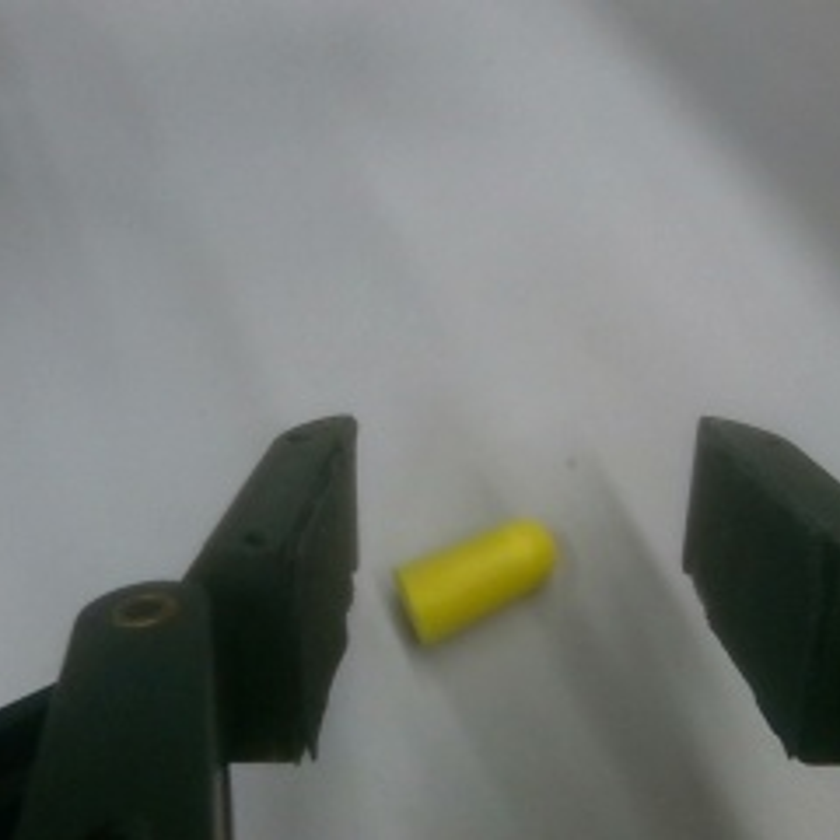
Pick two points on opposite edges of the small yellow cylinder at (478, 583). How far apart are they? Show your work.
Real span ≈ 1.1 cm
Edge pixels: (462, 542), (490, 613)
Apparent span = √((490 - 462)² + (613 - 542)²) = 76 px
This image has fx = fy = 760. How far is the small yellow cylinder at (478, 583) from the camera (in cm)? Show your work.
Depth = focal length · real span / apparent span = 760 · 1.1 / 76 = 11.0 cm
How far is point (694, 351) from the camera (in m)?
0.14
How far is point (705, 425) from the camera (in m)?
0.10
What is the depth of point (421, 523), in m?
0.13
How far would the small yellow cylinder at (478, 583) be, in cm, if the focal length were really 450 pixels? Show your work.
Depth = focal length · real span / apparent span = 450 · 1.1 / 76 = 6.5 cm
